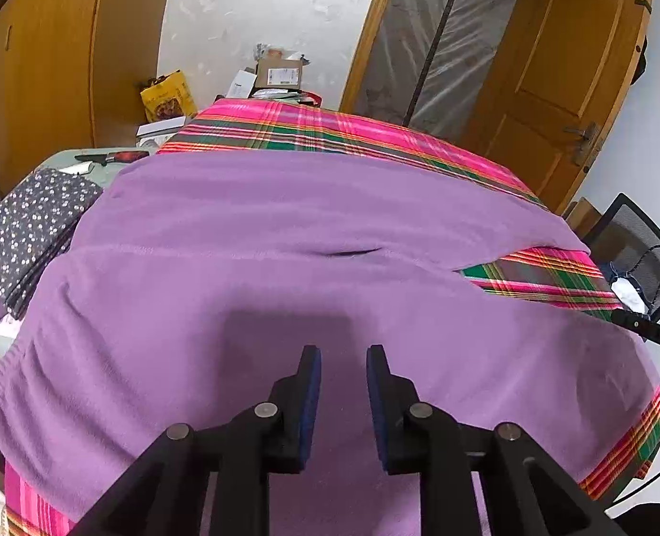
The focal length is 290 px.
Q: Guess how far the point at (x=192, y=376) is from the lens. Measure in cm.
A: 13.5 centimetres
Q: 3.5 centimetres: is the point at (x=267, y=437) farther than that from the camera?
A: yes
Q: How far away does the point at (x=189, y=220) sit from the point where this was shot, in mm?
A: 208 millimetres
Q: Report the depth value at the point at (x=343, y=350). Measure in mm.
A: 169 millimetres
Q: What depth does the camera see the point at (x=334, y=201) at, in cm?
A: 27.6 centimetres
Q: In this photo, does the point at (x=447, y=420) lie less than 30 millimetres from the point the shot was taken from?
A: no
